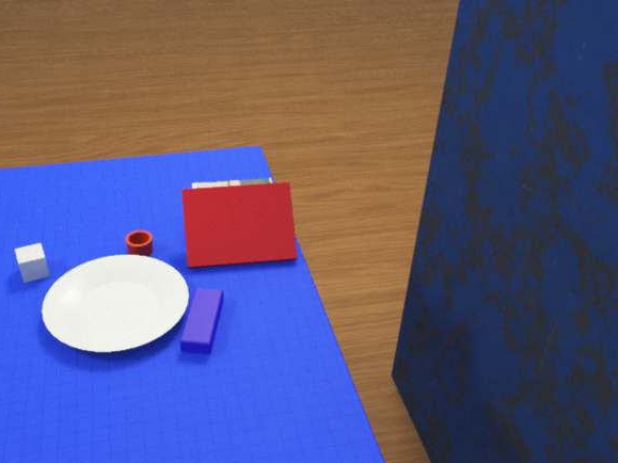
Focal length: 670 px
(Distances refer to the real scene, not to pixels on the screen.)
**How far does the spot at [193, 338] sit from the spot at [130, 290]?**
12.5 cm

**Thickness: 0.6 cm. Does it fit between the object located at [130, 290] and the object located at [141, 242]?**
yes

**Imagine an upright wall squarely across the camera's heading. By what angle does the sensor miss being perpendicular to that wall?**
54 degrees

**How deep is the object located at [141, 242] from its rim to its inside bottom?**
1.9 cm

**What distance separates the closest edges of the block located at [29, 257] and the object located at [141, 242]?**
9.8 cm

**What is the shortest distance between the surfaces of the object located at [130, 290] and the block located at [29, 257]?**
2.9 cm

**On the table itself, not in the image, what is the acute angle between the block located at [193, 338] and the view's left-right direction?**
87 degrees

